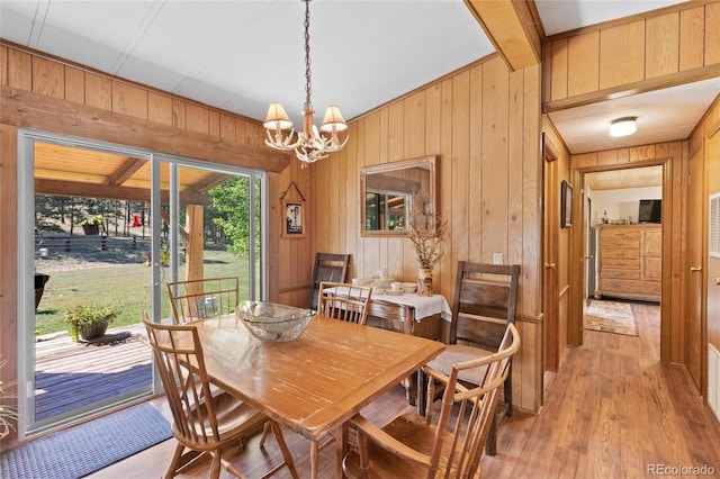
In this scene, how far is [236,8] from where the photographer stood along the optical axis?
75.4 inches

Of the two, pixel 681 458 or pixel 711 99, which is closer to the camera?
pixel 681 458

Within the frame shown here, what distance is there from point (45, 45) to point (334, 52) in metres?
1.83

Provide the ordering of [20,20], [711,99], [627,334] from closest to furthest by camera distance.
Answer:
[20,20] → [711,99] → [627,334]

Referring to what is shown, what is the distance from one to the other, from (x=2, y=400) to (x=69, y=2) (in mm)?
2430

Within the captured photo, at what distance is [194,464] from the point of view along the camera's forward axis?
1.99 meters

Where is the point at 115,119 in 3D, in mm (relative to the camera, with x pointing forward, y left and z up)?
(2463, 1800, 881)

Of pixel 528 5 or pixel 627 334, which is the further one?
pixel 627 334

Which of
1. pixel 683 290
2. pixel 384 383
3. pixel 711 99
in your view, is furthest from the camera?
pixel 683 290

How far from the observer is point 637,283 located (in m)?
6.46

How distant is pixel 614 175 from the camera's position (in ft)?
18.3

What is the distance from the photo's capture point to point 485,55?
8.71ft

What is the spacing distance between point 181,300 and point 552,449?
2.85m

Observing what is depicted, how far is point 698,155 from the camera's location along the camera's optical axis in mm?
2969

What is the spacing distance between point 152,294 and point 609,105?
398cm

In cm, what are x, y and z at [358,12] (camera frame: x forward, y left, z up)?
(204, 1, 138)

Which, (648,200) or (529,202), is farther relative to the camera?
(648,200)

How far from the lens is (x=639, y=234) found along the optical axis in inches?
254

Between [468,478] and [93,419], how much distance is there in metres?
2.67

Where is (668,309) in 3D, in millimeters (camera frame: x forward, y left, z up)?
(3436, -3169, -722)

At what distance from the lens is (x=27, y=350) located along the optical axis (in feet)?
7.21

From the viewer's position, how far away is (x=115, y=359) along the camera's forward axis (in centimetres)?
300

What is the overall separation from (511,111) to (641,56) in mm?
783
